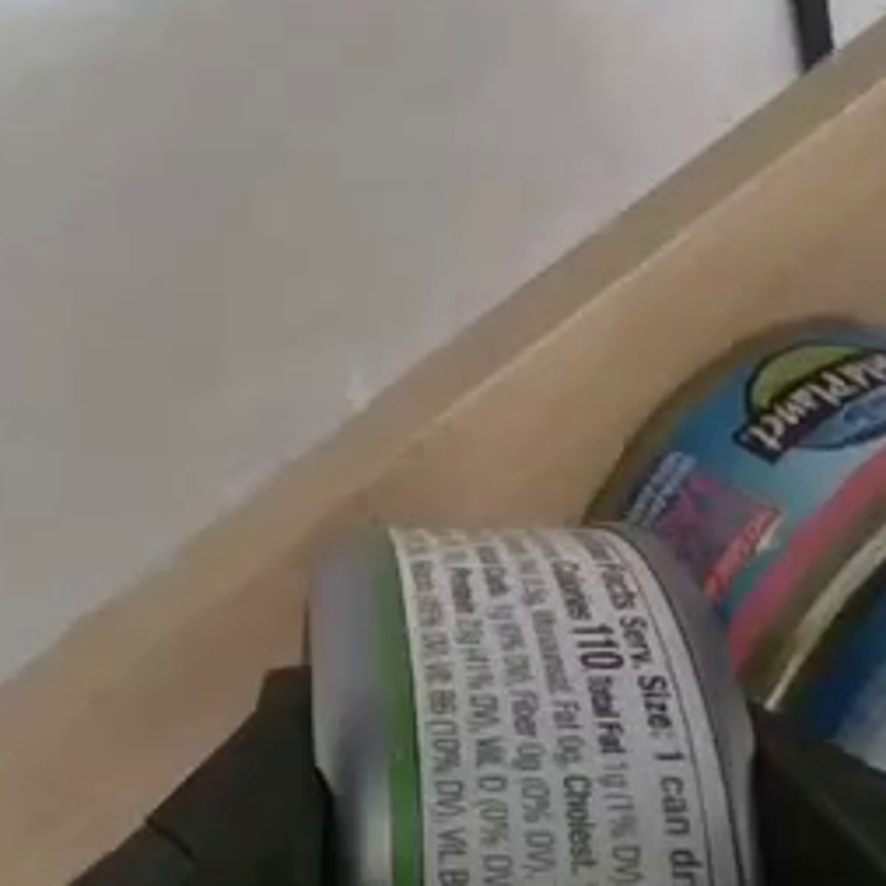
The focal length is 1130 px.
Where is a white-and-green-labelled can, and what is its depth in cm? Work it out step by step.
Location: (555, 845)
Opposite edges: (341, 847), (750, 841)
Apparent span = √((750 − 341)² + (847 − 841)²) = 409 px
True span ≈ 3.1 cm
Distance from the camera = focal length × true span ÷ apparent span = 1130 × 3.1 ÷ 409 = 8.6 cm
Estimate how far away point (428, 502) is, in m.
0.150
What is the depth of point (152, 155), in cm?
25.5
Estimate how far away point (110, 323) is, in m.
0.271
